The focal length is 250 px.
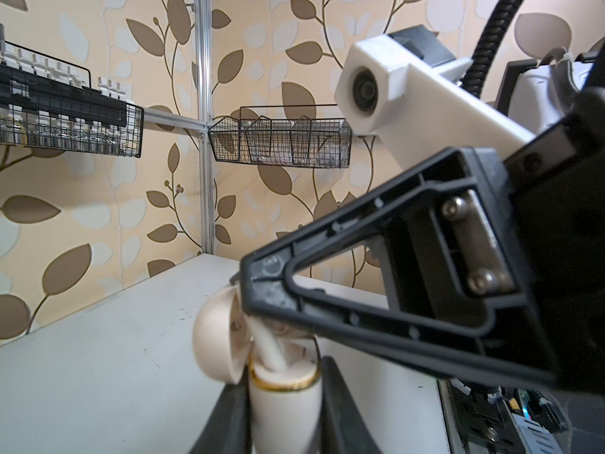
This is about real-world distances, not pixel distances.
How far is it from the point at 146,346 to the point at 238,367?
1.558ft

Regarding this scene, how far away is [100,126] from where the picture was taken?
39.7 centimetres

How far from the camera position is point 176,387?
1.191 ft

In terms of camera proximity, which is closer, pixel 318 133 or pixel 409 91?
pixel 409 91

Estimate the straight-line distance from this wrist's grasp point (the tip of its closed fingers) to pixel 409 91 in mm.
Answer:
138

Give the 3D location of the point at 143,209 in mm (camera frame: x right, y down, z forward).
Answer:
(-436, -44, 664)

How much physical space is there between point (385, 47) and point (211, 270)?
717 millimetres

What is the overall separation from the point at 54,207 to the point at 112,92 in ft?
0.855

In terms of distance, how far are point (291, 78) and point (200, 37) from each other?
329 mm

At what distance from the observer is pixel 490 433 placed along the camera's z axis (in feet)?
1.104

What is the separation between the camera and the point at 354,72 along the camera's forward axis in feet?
0.476

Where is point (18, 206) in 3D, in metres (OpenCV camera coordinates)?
(-0.516, -0.035, 0.425)

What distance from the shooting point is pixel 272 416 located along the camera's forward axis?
0.066 meters

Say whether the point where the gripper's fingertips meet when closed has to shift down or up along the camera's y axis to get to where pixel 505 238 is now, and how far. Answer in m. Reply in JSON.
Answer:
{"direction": "up", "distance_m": 0.047}

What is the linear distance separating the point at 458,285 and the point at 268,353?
0.214 feet

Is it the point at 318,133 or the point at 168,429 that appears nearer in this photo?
the point at 168,429

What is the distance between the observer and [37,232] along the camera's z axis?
1.493 feet

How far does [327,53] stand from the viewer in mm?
683

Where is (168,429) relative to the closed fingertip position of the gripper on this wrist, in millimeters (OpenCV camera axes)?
(-163, 188, 213)

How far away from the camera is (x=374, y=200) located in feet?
0.318

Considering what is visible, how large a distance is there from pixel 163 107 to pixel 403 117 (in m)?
0.749

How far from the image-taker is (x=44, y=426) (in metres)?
0.294

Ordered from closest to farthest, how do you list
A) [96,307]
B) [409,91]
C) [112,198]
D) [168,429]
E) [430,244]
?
[430,244], [409,91], [168,429], [96,307], [112,198]

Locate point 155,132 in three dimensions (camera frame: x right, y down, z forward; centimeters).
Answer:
(-40.7, -24.4, 66.9)

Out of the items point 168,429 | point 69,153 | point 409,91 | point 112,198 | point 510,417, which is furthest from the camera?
point 112,198

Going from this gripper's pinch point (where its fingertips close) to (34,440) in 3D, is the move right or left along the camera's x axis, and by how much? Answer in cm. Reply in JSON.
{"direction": "left", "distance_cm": 31.2}

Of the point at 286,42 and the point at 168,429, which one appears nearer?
the point at 168,429
